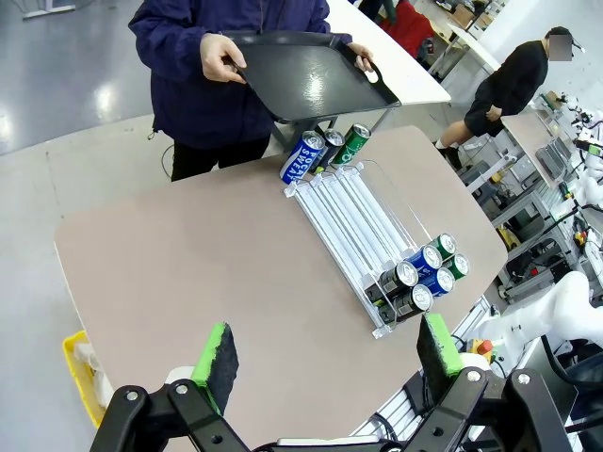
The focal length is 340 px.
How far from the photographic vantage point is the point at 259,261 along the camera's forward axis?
0.65 metres

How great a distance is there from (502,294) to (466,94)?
2.25 m

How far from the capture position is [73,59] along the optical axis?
1758mm

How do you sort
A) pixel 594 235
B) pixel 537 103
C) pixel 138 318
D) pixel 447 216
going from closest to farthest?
pixel 138 318 < pixel 447 216 < pixel 594 235 < pixel 537 103

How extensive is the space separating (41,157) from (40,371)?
107.3 centimetres

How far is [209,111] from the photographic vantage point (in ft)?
2.57

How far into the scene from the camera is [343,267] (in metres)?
0.72

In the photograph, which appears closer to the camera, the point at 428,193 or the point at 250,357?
the point at 250,357

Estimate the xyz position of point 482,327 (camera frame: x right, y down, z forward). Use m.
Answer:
(0.618, 0.328, 1.018)

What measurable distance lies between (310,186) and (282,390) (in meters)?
0.45

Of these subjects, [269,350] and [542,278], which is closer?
[269,350]

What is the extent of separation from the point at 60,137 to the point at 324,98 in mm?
1600

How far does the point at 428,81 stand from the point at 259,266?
136.8cm

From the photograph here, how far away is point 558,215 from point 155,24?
249.1 cm

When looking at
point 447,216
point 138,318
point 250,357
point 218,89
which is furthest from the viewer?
point 447,216

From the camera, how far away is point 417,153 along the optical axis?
3.565 ft

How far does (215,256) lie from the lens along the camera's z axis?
0.62 metres

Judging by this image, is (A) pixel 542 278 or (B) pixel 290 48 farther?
(A) pixel 542 278

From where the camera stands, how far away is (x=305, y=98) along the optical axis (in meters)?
0.65

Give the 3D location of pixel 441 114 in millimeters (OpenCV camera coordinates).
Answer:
(1491, -1237, 3281)

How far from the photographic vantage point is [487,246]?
1.01 metres

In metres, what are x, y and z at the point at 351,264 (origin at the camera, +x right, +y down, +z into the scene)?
(0.110, 0.072, 0.730)

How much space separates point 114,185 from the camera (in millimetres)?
1522
